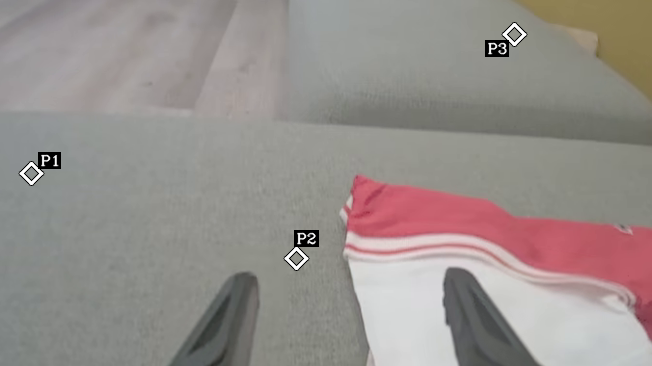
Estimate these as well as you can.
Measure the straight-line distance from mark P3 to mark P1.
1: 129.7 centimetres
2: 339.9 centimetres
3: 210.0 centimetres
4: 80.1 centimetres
4
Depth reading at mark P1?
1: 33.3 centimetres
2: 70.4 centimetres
1
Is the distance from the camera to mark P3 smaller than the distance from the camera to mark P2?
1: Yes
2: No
2
